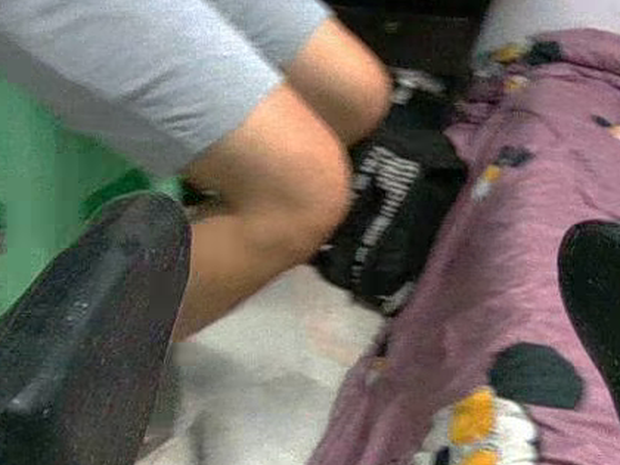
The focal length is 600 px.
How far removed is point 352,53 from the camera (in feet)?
2.440

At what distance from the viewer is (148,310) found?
0.272ft

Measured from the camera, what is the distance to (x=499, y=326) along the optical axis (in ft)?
2.173

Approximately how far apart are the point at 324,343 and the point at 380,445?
14.05 inches

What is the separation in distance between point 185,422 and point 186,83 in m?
0.631

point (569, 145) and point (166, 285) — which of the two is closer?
point (166, 285)

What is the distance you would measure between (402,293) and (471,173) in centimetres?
26.6

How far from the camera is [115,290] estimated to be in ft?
0.234

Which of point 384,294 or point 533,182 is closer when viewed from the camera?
point 533,182

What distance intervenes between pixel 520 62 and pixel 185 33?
3.143 feet

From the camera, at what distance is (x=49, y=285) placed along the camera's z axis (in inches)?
2.78

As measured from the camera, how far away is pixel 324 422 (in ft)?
3.438

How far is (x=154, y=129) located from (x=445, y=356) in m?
0.430

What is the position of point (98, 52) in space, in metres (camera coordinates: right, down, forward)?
(-0.186, -0.159, 0.533)

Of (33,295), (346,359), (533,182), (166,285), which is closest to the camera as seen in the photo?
(33,295)

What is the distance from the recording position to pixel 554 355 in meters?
0.607

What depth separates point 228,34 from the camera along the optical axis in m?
0.580

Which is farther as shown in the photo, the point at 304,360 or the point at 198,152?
the point at 304,360

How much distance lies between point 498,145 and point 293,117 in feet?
2.021

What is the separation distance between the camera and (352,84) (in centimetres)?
74.2

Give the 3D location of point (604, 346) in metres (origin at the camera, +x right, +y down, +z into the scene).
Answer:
(0.044, 0.017, 0.090)

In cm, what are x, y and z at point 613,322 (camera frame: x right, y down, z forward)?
(4.4, 1.3, 8.6)

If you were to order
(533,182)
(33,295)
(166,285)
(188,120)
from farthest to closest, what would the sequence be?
(533,182), (188,120), (166,285), (33,295)
